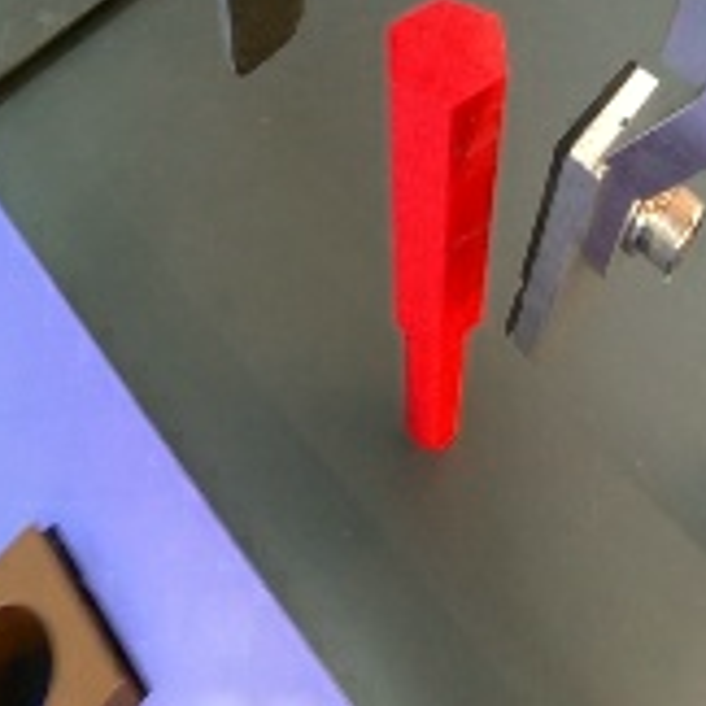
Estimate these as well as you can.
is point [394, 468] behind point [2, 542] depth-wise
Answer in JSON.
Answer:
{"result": true}
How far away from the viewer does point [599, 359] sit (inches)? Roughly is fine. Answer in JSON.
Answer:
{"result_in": 8}
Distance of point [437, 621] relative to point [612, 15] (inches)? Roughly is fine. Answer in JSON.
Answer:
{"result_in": 8}
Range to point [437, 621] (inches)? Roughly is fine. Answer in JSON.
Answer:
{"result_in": 7}
